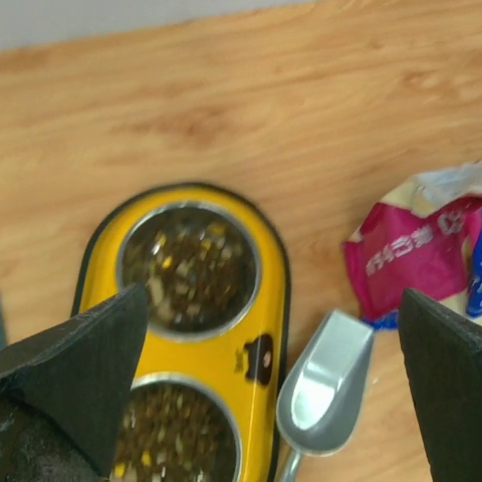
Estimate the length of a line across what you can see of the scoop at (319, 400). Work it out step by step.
Physical size ≈ 13.9 cm
Edge pixels: (307, 454), (340, 312)
Apparent size = √((340 - 307)² + (454 - 312)²) = 146 px
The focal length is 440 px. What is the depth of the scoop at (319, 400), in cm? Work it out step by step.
Depth = focal length · physical size / apparent size = 440 · 13.9 / 146 = 41.9 cm
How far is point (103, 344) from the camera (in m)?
0.109
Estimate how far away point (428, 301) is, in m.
0.126
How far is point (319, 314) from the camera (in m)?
0.479
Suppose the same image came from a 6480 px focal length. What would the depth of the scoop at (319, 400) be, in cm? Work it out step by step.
Depth = focal length · physical size / apparent size = 6480 · 13.9 / 146 = 616.9 cm
